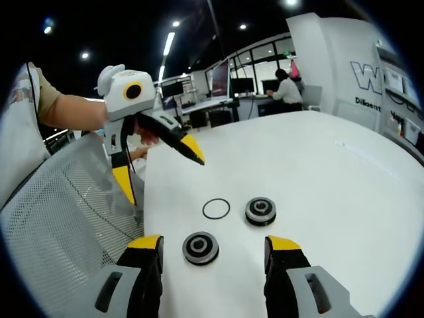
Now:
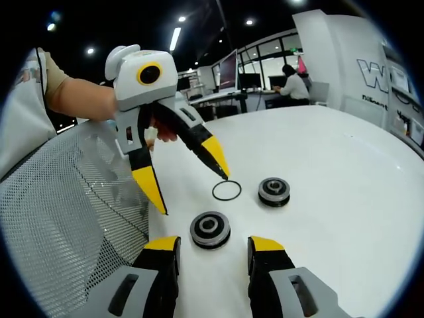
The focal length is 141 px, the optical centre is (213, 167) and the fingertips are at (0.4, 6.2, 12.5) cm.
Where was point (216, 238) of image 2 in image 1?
[206, 257]
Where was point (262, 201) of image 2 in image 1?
[249, 221]
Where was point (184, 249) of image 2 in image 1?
[178, 265]
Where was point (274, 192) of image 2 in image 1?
[260, 213]
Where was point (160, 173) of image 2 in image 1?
[150, 181]
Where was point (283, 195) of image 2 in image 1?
[269, 215]
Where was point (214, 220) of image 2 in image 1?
[204, 241]
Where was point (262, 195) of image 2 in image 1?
[248, 216]
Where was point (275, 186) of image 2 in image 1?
[261, 207]
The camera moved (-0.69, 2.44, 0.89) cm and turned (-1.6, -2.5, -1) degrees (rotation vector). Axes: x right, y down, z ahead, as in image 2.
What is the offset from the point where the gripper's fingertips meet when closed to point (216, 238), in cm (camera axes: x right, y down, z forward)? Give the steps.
Match in image 1: (206, 257)
Lens distortion: too large to triangulate
Depth: about 12.3 cm
Right of the camera: about 0.3 cm
Down from the camera: about 6.8 cm
Offset = (right, down, depth) - fingertips = (0.3, 6.8, 12.3) - (0.4, 6.2, 12.5) = (-0.1, 0.6, -0.2) cm
Would closing now pinch that exact spot? yes
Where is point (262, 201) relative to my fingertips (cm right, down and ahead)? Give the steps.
Match in image 1: (249, 221)
Lens distortion: too large to triangulate
Depth: about 16.5 cm
Right of the camera: about 6.1 cm
Down from the camera: about 4.2 cm
Offset = (right, down, depth) - fingertips = (6.1, 4.2, 16.5) - (0.4, 6.2, 12.5) = (5.7, -2.0, 4.0) cm
Would closing now pinch that exact spot? no
